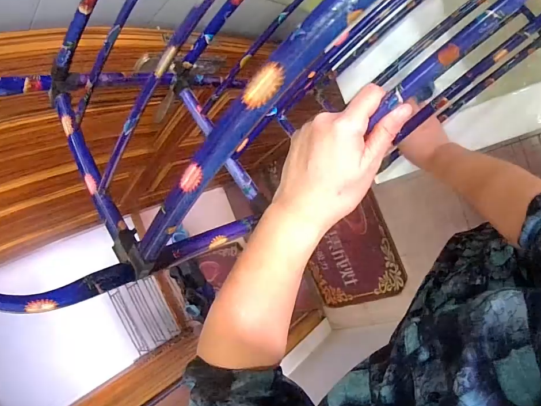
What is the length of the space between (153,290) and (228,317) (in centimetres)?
248.4

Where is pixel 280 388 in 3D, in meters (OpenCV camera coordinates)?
(0.001, 0.176, 0.309)

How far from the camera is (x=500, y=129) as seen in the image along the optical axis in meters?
0.481

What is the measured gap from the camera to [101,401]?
186.1cm

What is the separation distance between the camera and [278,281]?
0.291 m

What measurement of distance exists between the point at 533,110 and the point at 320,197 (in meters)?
0.445

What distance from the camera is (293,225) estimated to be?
27.9cm

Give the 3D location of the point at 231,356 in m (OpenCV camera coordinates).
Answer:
(-0.044, 0.143, 0.316)

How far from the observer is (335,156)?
262 mm

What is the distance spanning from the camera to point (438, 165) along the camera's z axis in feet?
1.498

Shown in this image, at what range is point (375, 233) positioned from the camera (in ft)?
4.948

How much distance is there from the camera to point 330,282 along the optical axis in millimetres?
1676

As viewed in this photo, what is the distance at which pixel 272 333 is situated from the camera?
1.047 ft

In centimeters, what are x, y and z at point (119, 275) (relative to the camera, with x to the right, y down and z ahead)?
(-10.3, 4.5, 21.9)
